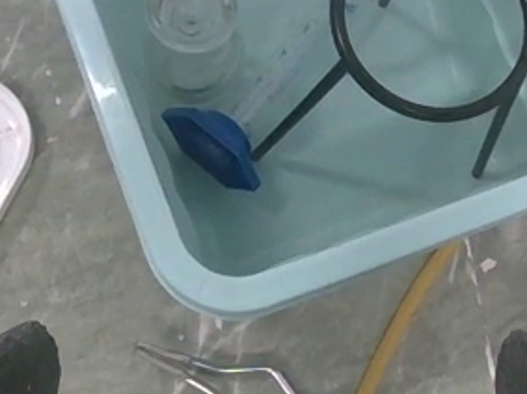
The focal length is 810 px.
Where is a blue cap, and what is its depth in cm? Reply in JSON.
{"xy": [213, 142], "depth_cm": 37.8}
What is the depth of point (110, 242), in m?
0.405
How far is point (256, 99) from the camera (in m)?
0.409
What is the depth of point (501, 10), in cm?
39.2
